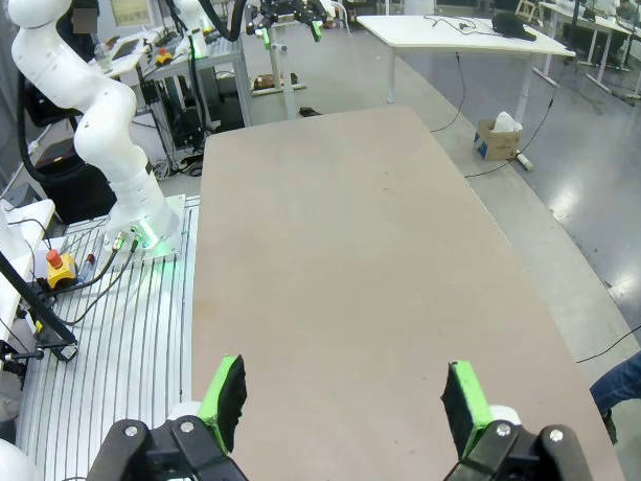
**Question:** How much more distant from the viewpoint is the point at (177,192) than the point at (538,351)? (Unit: m) Round it.
**Answer:** 1.8 m.

**Question:** Tell me: the point at (73,228) or the point at (490,44), which is nearer the camera?
**Answer:** The point at (73,228).

**Question:** What's the length of the vector from the point at (596,153) to the point at (490,44)? (Unit: m) Round it.
**Answer:** 1.6 m.

